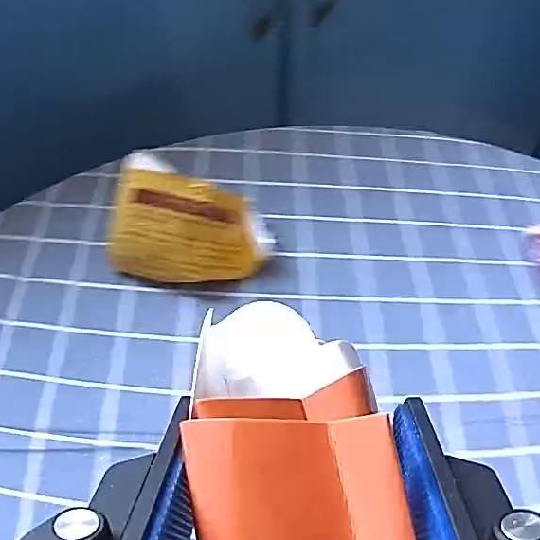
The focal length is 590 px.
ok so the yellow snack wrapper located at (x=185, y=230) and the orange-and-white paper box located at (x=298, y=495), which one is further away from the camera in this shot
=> yellow snack wrapper
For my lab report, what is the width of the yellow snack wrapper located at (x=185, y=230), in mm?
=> 47
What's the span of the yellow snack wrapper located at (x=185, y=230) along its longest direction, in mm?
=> 75
